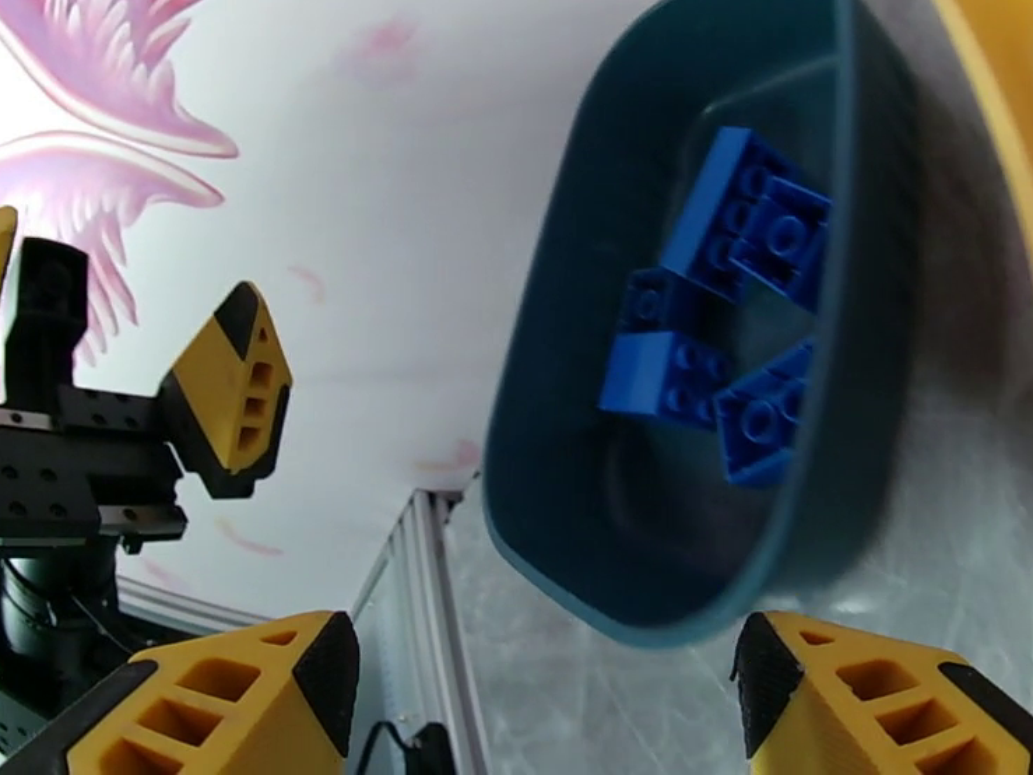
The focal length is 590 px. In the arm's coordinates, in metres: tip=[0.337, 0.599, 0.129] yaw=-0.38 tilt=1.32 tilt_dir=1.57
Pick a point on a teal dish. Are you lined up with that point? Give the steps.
Teal dish: pixel (527, 386)
Spot straight below the gripper: (862, 639)
Error right in the image: about -0.097 m
Error up in the image: about 0.126 m
Image right, in the arm's axes = (cos(yaw), sin(yaw)) = (cos(-0.38), sin(-0.38)) = (0.929, -0.371)
Image up, in the arm's axes = (-sin(yaw), cos(yaw)) = (0.371, 0.929)
Move = error right * image right + error up * image up = -0.097 * (0.929, -0.371) + 0.126 * (0.371, 0.929) = (-0.043, 0.153) m
Target = tip + move = (0.337, 0.599) + (-0.043, 0.153) = (0.294, 0.752) m
Distance to move = sqrt((-0.043)^2 + 0.153^2) = 0.159 m
Lined up (within 0.02 m)? 0.159 >= 0.02, so no
